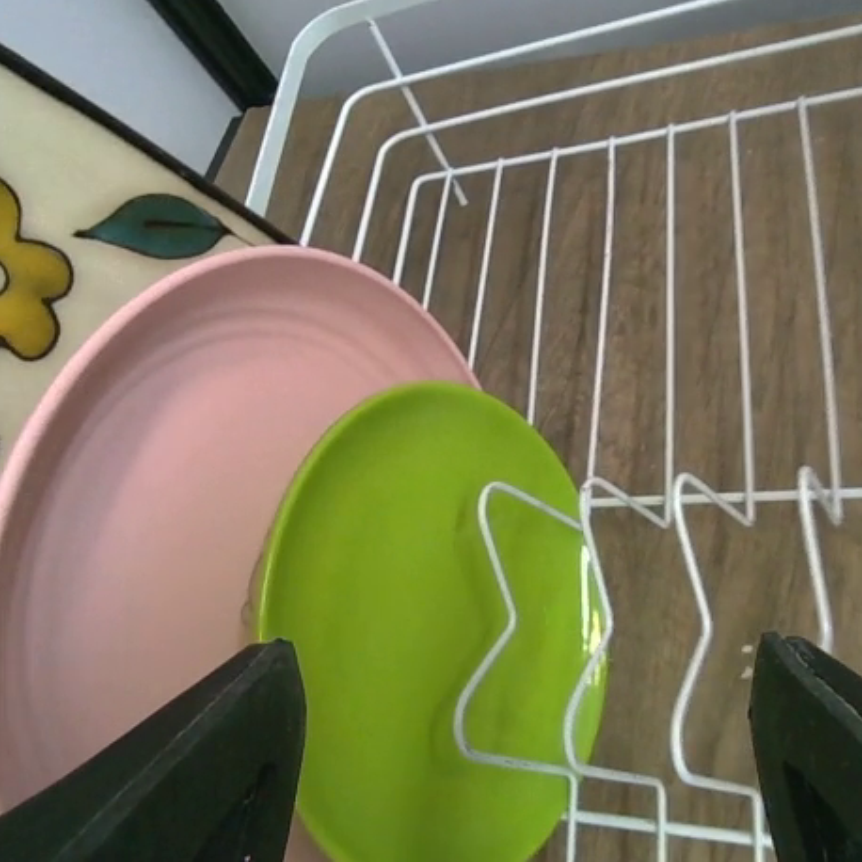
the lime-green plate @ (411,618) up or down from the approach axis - down
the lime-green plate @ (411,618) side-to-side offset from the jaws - left by 3.4 cm
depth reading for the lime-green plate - 21.9 cm
